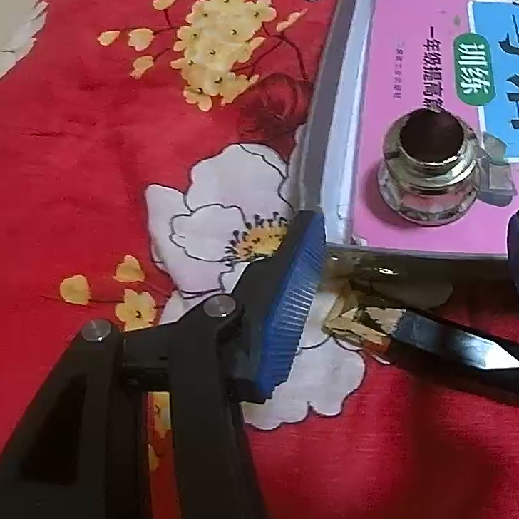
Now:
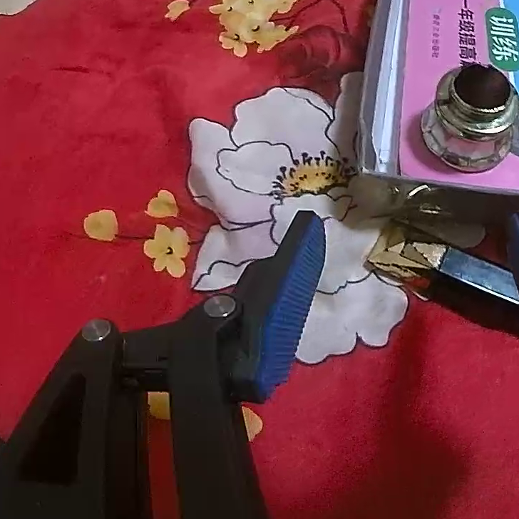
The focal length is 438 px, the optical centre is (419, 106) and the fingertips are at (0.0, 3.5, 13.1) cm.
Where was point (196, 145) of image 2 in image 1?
[151, 212]
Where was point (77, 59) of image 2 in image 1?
[50, 123]
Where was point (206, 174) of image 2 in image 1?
[160, 242]
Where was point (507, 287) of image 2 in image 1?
[467, 350]
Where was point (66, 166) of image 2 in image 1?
[42, 231]
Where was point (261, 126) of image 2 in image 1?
[215, 188]
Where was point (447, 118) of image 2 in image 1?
[397, 173]
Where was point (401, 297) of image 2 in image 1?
[358, 363]
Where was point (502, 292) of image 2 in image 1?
[461, 356]
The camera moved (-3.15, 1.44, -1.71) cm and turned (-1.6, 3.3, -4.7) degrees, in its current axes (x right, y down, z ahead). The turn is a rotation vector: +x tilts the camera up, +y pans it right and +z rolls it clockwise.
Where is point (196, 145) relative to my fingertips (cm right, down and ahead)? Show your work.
In image 1: (151, 212)
Lens distortion: too large to triangulate
Depth ≈ 17.0 cm
Right of the camera ≈ -9.6 cm
Down from the camera ≈ 1.7 cm
From the fingertips = (right, down, depth) - fingertips = (-9.6, 1.7, 17.0) - (0.0, 3.5, 13.1) = (-9.6, -1.8, 3.9) cm
Between the fingers? no
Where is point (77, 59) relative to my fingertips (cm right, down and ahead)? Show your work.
In image 1: (50, 123)
Lens distortion: too large to triangulate
Depth ≈ 19.6 cm
Right of the camera ≈ -19.9 cm
Down from the camera ≈ -2.8 cm
From the fingertips = (right, down, depth) - fingertips = (-19.9, -2.8, 19.6) - (0.0, 3.5, 13.1) = (-19.9, -6.3, 6.5) cm
Between the fingers? no
